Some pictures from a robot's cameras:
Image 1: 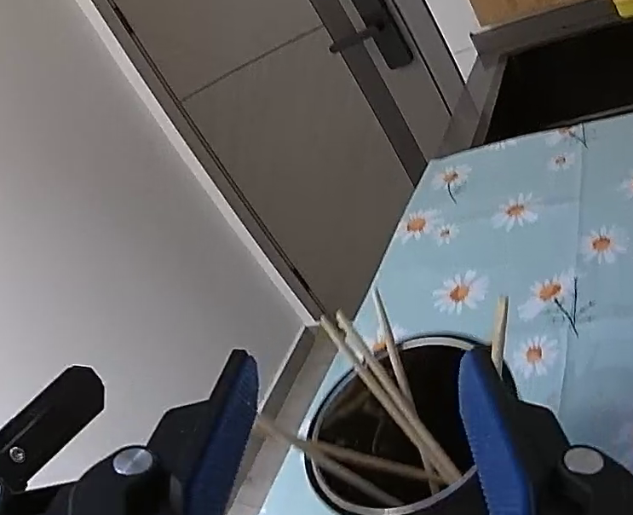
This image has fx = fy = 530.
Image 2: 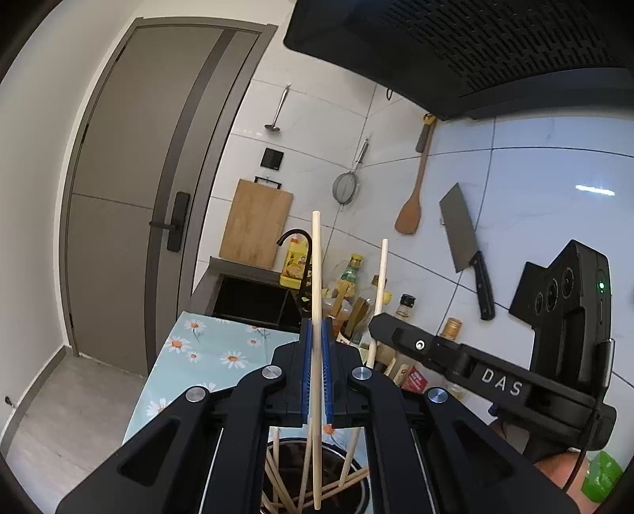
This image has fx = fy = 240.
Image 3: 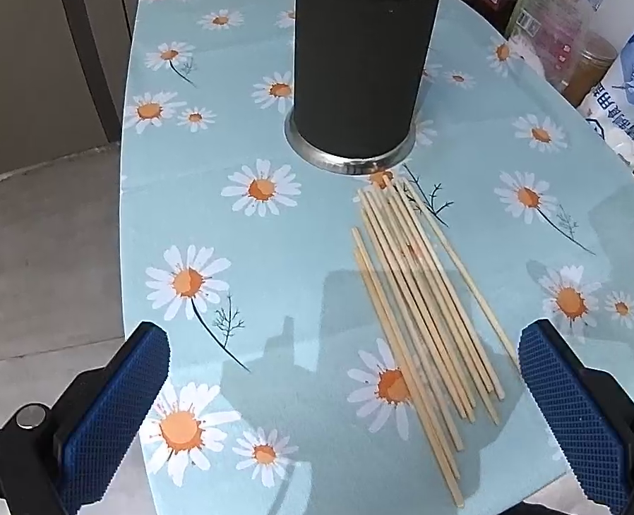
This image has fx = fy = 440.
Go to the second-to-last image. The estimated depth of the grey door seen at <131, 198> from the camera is 0.9 m.
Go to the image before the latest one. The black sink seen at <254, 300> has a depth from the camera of 1.1 m.
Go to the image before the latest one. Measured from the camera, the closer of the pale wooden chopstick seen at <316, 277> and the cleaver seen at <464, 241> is the pale wooden chopstick.
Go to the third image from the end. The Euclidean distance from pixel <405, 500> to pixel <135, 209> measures 1.5 m.
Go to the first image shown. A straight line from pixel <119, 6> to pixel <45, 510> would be 1.7 m long.
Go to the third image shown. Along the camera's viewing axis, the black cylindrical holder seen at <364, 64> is 0.3 m out.
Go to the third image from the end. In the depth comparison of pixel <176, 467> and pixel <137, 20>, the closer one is pixel <176, 467>.
